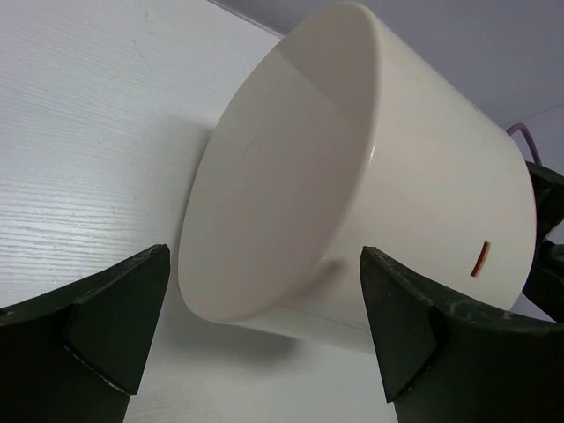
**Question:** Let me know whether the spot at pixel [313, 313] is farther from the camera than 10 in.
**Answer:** Nope.

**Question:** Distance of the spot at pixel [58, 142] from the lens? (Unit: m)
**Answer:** 0.300 m.

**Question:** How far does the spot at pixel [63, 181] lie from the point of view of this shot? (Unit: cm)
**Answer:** 29.6 cm.

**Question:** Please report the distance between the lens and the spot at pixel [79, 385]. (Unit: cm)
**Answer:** 8.3 cm.

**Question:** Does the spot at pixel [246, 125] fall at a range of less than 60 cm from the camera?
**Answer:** Yep.

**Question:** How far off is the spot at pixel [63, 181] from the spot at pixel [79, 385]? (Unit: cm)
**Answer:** 26.2 cm.

